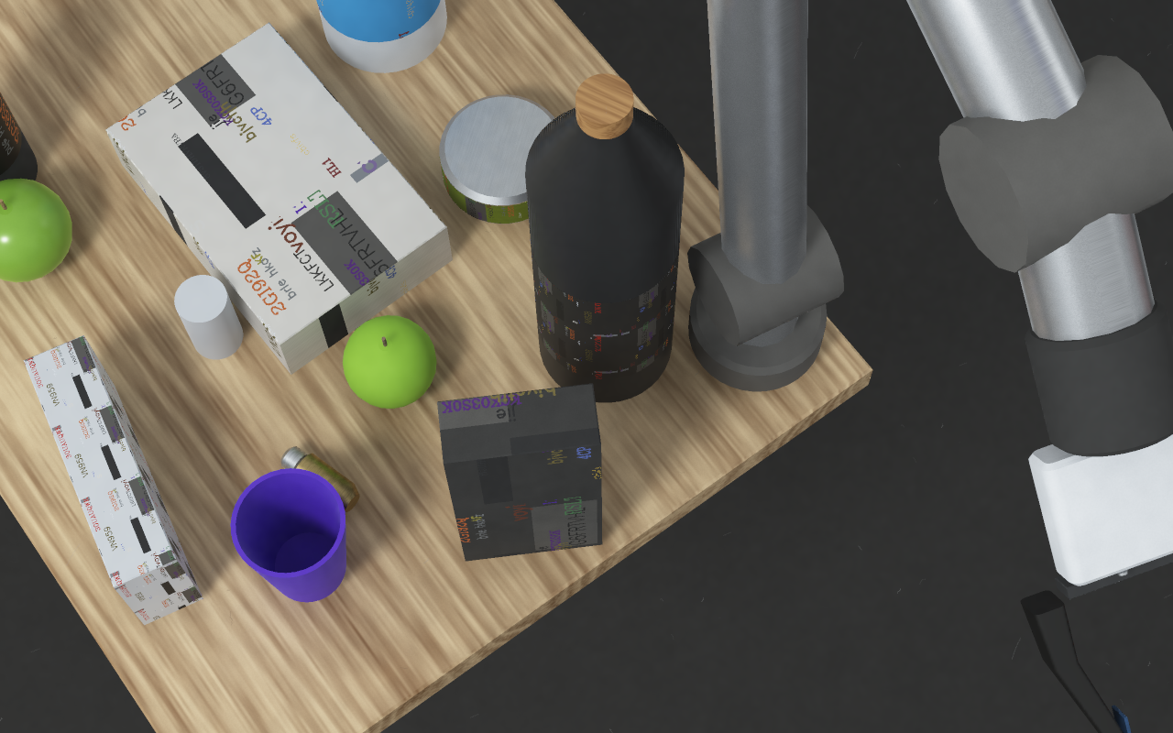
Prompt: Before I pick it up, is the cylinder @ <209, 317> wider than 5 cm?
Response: no

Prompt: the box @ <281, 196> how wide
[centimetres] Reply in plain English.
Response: Roughly 14 cm.

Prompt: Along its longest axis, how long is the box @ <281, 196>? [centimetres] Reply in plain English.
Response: 21 cm or so.

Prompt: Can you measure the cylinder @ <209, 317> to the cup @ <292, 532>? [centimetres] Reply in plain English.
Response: About 15 cm apart.

